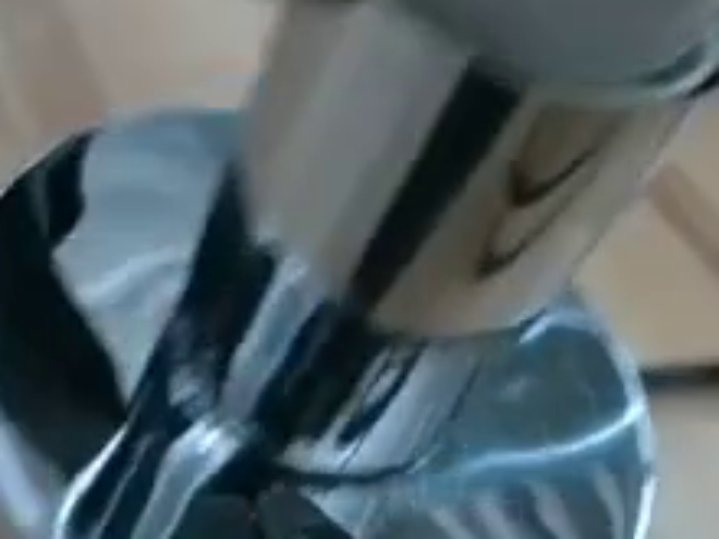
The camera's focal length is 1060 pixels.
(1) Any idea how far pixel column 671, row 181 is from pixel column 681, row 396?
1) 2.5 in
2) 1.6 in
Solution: 1) 2.5 in
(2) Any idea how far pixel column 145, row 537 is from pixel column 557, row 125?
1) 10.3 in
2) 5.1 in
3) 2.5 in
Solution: 3) 2.5 in
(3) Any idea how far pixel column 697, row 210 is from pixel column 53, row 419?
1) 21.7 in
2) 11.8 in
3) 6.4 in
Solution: 3) 6.4 in
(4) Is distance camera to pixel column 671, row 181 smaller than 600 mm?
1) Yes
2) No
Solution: 1) Yes
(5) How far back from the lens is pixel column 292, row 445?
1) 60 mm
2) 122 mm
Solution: 2) 122 mm
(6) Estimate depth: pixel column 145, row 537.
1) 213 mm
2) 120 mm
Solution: 2) 120 mm
